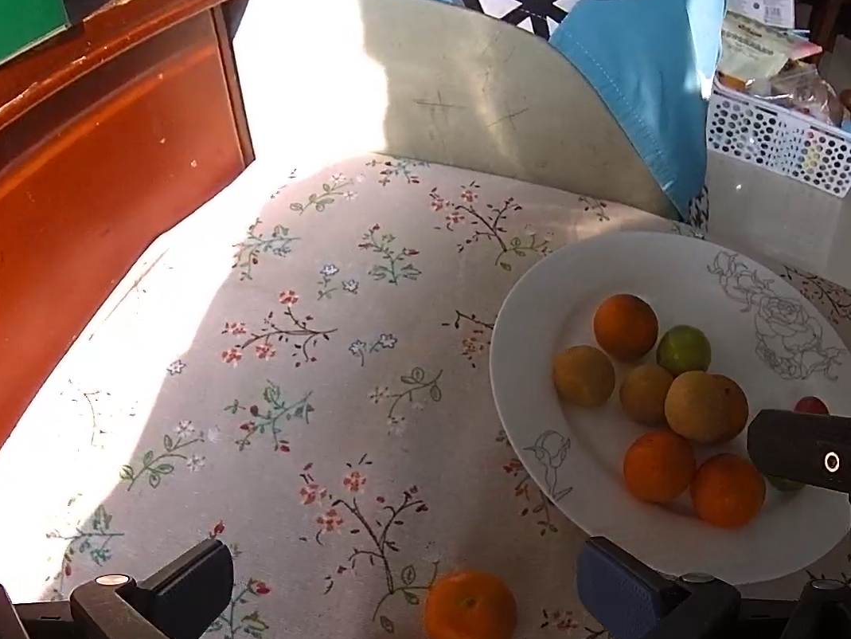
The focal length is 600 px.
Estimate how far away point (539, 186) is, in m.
0.360
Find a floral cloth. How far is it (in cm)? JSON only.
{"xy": [279, 390], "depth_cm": 28.7}
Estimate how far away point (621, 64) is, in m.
0.279
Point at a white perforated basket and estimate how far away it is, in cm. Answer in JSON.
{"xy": [765, 135], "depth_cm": 95.0}
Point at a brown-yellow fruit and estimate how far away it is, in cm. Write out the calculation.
Pixel: (584, 379)
Edges: (583, 345), (583, 405)
Apparent span = 405 − 345 = 60 px
True span ≈ 2.7 cm
Depth = focal length × true span / apparent span = 600 × 2.7 / 60 = 27.0 cm
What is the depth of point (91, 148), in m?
0.279
